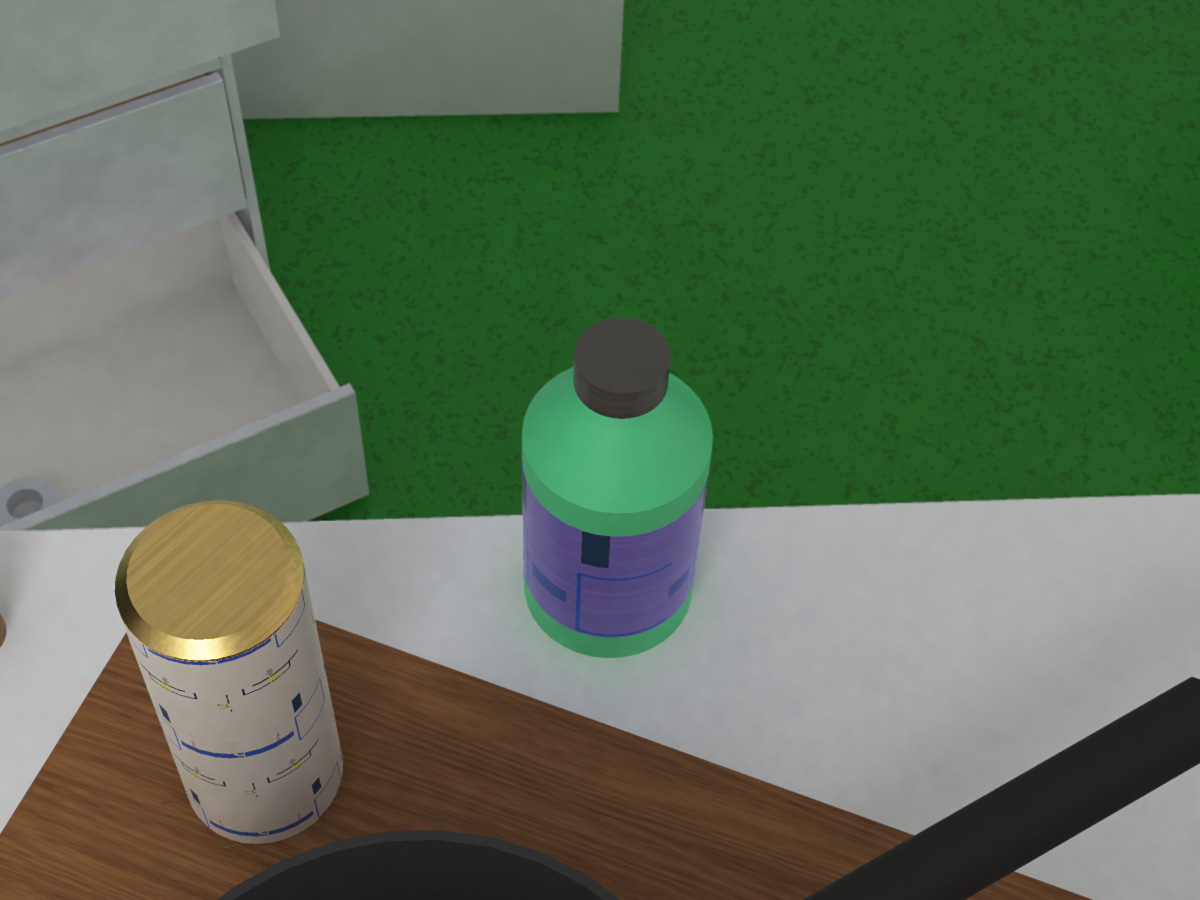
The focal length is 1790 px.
distance from camera to point (707, 391)? Reply in plain English.
Answer:
Roughly 1.72 metres.
Depth difference? point (47, 490) vs. the can near (234, 667). Reply in plain English.
Answer:
Point (47, 490) is 1.10 metres farther back.
Guess how far the bottle near (613, 494) is from the lens. Reply in plain English.
Answer:
I'd say 0.57 metres.
